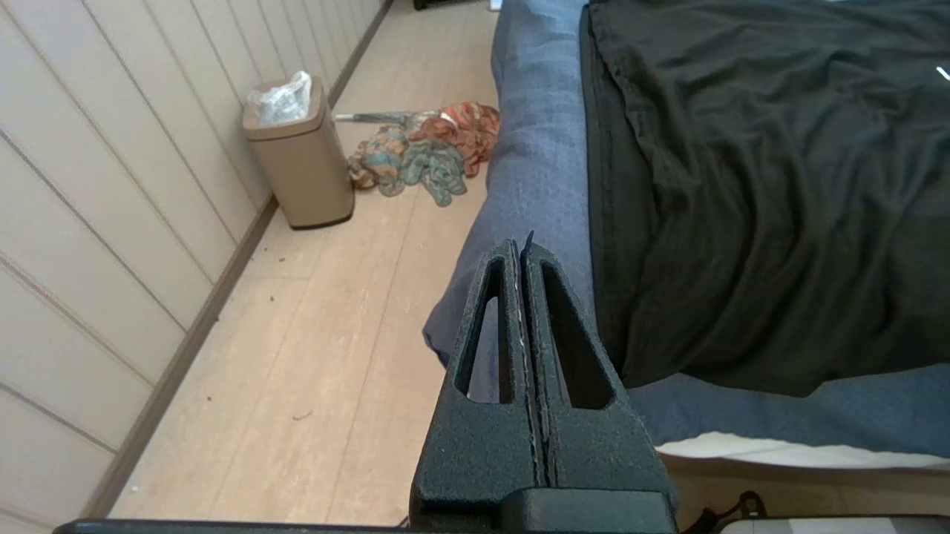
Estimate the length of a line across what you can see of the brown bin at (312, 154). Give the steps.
Physical size ≈ 19.1 cm
Edges: (264, 171), (340, 145)
Apparent size = √((340 − 264)² + (171 − 145)²) = 80 px
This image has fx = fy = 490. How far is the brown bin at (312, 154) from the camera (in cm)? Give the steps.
Depth = focal length × physical size / apparent size = 490 × 19.1 / 80 = 117.0 cm
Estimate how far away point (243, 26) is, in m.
1.175
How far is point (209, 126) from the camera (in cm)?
110.2
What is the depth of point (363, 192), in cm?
140.2
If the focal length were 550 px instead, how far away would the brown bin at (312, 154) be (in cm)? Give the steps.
Depth = focal length × physical size / apparent size = 550 × 19.1 / 80 = 131.3 cm
